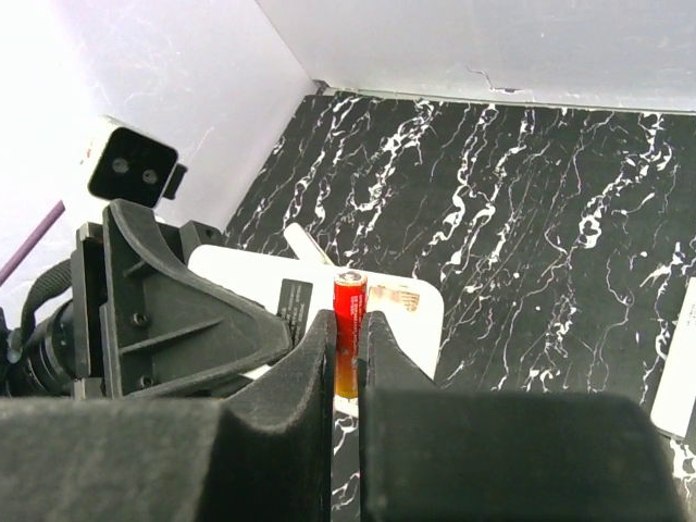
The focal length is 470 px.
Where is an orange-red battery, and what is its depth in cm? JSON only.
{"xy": [348, 280], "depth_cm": 14.0}
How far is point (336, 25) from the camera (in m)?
0.747
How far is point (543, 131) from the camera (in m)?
0.637
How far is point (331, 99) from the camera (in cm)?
85.6
